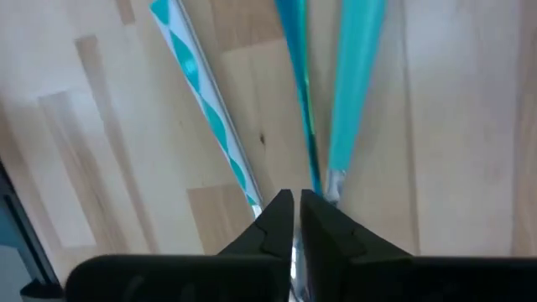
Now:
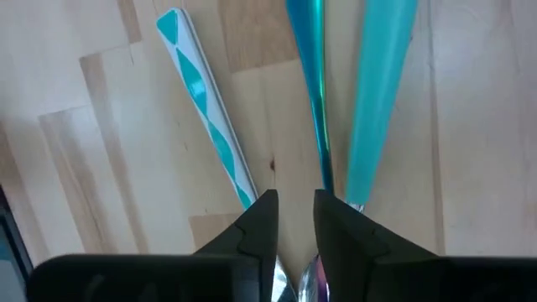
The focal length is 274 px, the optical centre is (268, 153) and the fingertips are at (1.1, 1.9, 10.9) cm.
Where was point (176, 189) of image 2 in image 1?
[174, 164]
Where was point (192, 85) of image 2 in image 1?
[185, 64]
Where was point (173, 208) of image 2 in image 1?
[171, 182]
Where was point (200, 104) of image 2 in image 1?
[194, 82]
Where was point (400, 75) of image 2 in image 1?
[374, 63]
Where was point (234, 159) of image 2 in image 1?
[226, 133]
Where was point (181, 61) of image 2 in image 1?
[174, 42]
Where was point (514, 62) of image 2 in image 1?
[476, 41]
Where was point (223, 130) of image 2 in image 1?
[215, 106]
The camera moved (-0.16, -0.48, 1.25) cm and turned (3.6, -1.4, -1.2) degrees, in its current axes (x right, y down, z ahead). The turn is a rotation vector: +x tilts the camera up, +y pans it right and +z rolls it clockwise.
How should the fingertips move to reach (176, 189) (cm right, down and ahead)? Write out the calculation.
Same point in image 1: (174, 164)
Lens distortion: small
Corrected for the turn = (174, 164) rotated by (-3.6, 1.4, 1.2) degrees = (181, 179)
Parallax in y = 179 - 189 = -10 px
Pixels from centre = 179 - 153 = 26 px
Depth = (focal length * move down - pixels from centre * move ahead) / parallax = (274 * (-0.48) - 26 * 1.25) / (-10) = (-131.52 - 32.5) / (-10) = -164.02 / (-10) = 16.4 cm
Right of the camera = (x - centre x) * depth / focal length = (176 - 268) * 16.4 / 274 = -5.5 cm
Down from the camera = (y - centre y) * depth / focal length = (189 - 153) * 16.4 / 274 = 2.2 cm
Offset = (right, down, depth) - fingertips = (-5.5, 2.2, 16.4) - (1.1, 1.9, 10.9) = (-6.6, 0.3, 5.5) cm
Between the fingers? no
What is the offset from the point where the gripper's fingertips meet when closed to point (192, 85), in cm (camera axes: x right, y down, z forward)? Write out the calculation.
Same point in image 1: (185, 64)
Lens distortion: small
Corrected for the turn = (185, 64) rotated by (-3.6, 1.4, 1.2) degrees = (195, 82)
Parallax in x = 195 - 192 = 3 px, too small to triangulate
Depth by eye ~ 13.0 cm
Right of the camera = (x - centre x) * depth / focal length = (192 - 268) * 13.0 / 274 = -3.6 cm
Down from the camera = (y - centre y) * depth / focal length = (85 - 153) * 13.0 / 274 = -3.2 cm
Offset = (right, down, depth) - fingertips = (-3.6, -3.2, 13.0) - (1.1, 1.9, 10.9) = (-4.7, -5.1, 2.1) cm
Between the fingers? no
